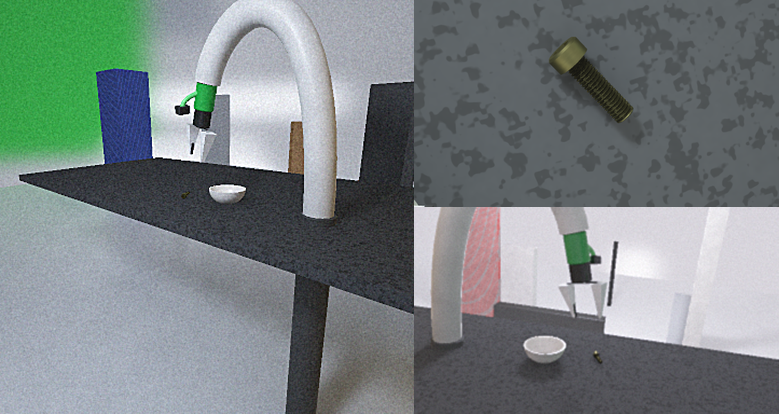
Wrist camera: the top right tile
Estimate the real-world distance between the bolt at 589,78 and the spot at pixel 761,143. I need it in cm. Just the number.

11.2

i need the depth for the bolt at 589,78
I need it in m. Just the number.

0.260

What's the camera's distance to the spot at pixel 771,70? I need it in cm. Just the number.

29.5

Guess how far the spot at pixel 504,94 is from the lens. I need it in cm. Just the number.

26.6

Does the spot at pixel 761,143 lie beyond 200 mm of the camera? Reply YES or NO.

YES

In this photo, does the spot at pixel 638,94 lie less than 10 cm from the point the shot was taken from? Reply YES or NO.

NO

